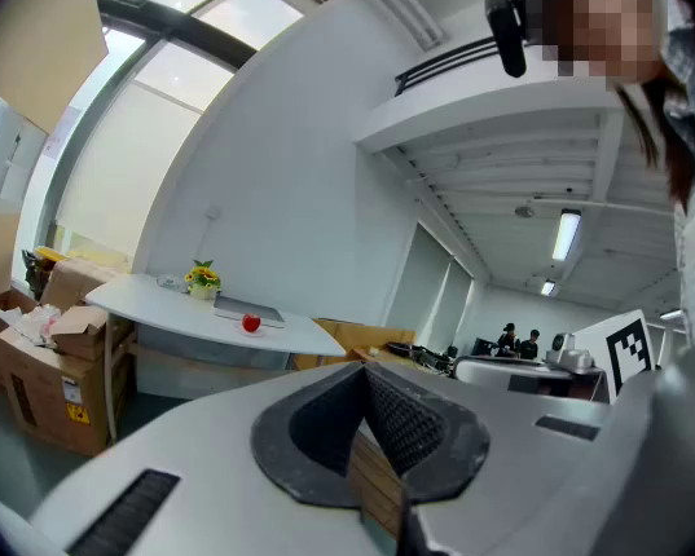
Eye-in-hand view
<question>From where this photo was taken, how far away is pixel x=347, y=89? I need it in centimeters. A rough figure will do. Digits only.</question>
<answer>139</answer>
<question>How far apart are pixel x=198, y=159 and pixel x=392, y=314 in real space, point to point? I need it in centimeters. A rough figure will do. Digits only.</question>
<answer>272</answer>
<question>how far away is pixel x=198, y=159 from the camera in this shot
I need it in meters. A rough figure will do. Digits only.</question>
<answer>0.94</answer>
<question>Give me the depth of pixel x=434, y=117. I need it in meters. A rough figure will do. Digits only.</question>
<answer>1.07</answer>
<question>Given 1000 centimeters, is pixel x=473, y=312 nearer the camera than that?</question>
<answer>Yes</answer>
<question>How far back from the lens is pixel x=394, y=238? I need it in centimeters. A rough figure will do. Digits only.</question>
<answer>221</answer>
